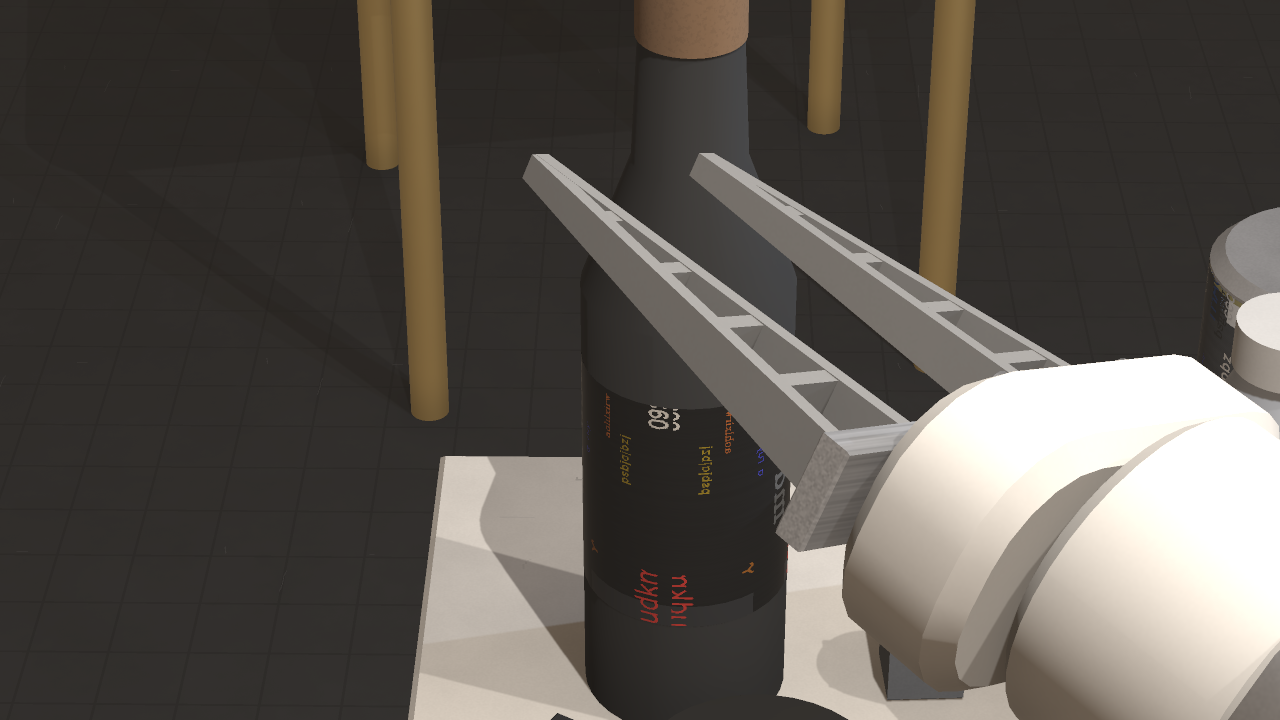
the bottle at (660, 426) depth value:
0.80 m
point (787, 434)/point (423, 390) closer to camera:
point (787, 434)
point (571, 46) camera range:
2.66 m
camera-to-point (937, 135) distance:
2.09 m
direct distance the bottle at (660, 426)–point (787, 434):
0.35 m
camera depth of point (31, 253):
2.35 m
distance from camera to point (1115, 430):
0.44 m
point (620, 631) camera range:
0.85 m
